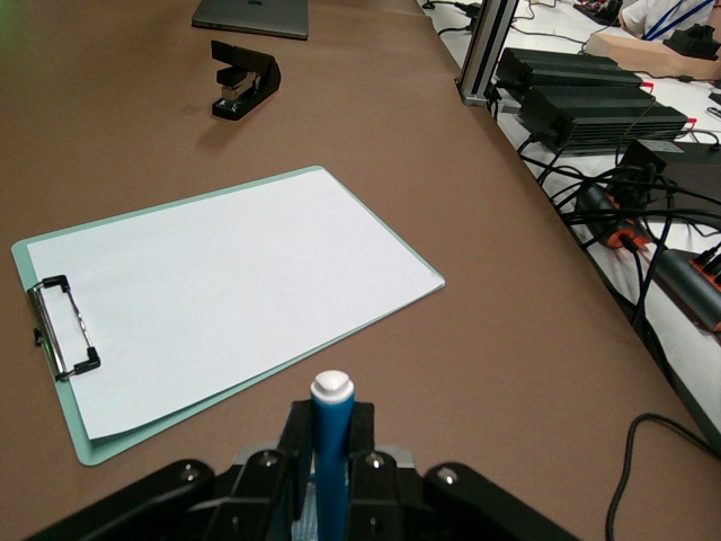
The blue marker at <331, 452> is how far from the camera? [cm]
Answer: 15.0 centimetres
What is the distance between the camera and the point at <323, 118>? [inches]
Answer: 24.0 inches
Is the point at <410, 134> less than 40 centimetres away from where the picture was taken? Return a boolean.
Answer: false
